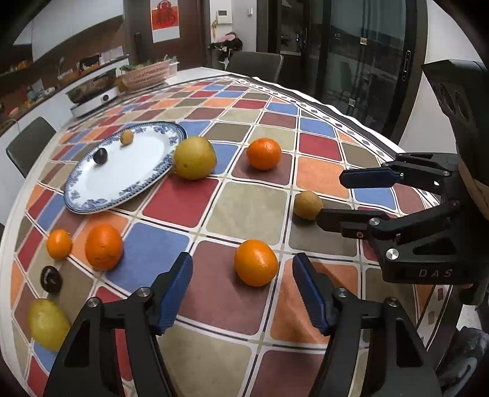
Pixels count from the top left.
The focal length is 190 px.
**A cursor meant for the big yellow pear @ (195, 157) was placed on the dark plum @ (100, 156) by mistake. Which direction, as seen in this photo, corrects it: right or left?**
right

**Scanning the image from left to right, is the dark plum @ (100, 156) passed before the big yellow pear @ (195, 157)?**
yes

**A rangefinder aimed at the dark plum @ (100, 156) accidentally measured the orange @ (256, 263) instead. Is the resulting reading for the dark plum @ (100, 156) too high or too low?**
too low

